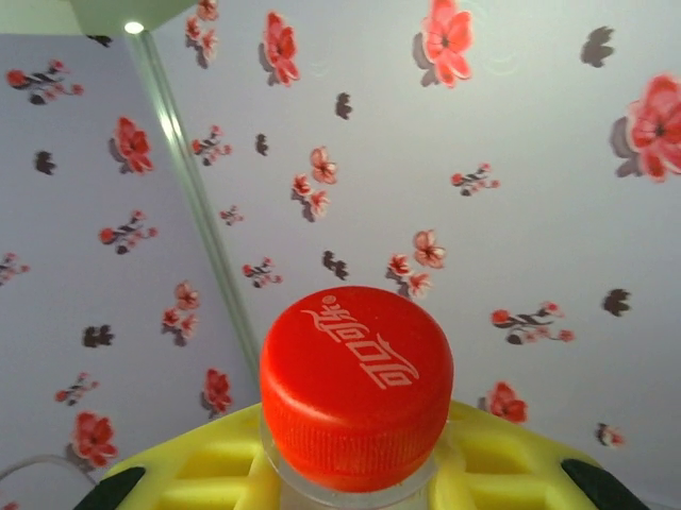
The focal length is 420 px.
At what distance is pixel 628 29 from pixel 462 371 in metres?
0.552

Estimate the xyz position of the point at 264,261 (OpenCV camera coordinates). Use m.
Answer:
(-0.176, 0.014, 0.925)

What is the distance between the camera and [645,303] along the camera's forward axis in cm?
54.5

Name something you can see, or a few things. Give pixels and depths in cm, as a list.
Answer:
- flowered wall [511,159]: 57.6 cm
- red-capped bottle [356,388]: 6.3 cm

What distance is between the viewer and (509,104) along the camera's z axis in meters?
0.552

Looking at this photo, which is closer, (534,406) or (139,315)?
(534,406)

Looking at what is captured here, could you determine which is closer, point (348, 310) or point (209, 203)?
point (348, 310)

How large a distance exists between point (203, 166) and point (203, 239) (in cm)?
16.9

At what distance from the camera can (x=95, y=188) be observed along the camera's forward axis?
0.785 metres

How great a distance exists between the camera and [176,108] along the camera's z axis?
0.901m

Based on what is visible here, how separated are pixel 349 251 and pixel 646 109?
489mm

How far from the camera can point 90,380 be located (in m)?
0.767

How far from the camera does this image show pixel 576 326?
60.6 centimetres

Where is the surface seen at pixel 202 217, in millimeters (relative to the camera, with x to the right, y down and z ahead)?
(-324, -89, 954)

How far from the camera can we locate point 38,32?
30.13 inches

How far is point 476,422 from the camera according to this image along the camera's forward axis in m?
0.076

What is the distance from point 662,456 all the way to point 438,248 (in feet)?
1.458

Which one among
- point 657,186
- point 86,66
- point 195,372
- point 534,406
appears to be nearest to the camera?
point 657,186
